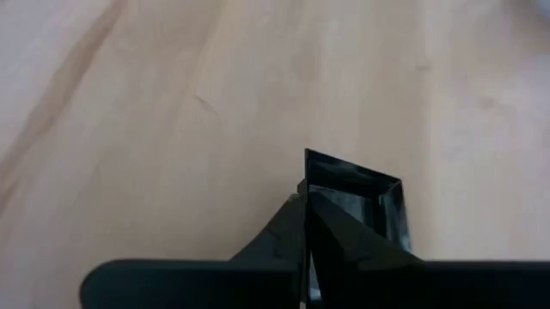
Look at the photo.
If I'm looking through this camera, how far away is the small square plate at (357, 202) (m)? 0.135
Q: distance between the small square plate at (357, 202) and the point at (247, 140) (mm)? 61
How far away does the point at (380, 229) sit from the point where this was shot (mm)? 131
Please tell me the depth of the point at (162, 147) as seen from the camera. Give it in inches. 4.9
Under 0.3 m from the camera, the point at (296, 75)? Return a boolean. true
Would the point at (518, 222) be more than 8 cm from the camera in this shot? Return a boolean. true
